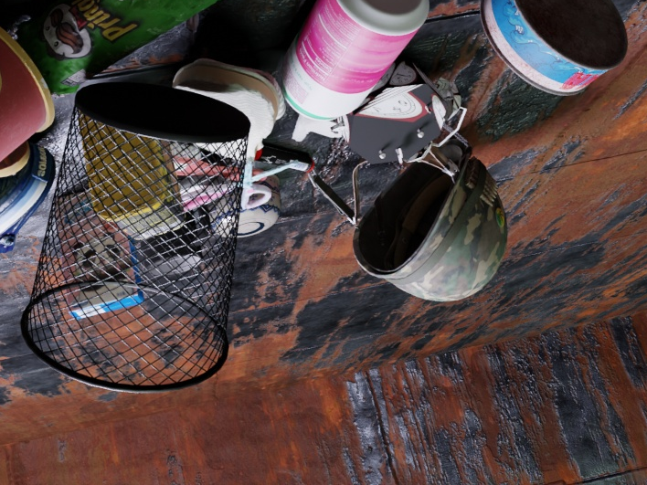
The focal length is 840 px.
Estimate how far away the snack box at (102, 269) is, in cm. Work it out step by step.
Edge pixels: (106, 232), (106, 312)
Physical size ≈ 9.8 cm
Size in the image = 312 − 232 = 80 px
Depth = focal length × physical size ÷ size in the image = 840 × 9.8 ÷ 80 = 102.9 cm
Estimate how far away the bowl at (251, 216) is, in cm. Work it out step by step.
Edge pixels: (211, 224), (279, 191)
Physical size ≈ 10.2 cm
Size in the image = √((279 − 211)² + (224 − 191)²) = 76 px
Depth = focal length × physical size ÷ size in the image = 840 × 10.2 ÷ 76 = 112.7 cm
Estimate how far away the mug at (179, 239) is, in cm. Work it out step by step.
Edge pixels: (137, 258), (211, 228)
Physical size ≈ 10.6 cm
Size in the image = √((211 − 137)² + (258 − 228)²) = 80 px
Depth = focal length × physical size ÷ size in the image = 840 × 10.6 ÷ 80 = 111.3 cm
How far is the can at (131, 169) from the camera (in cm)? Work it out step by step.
Edge pixels: (81, 116), (180, 225)
Physical size ≈ 15.3 cm
Size in the image = √((180 − 81)² + (225 − 116)²) = 147 px
Depth = focal length × physical size ÷ size in the image = 840 × 15.3 ÷ 147 = 87.4 cm
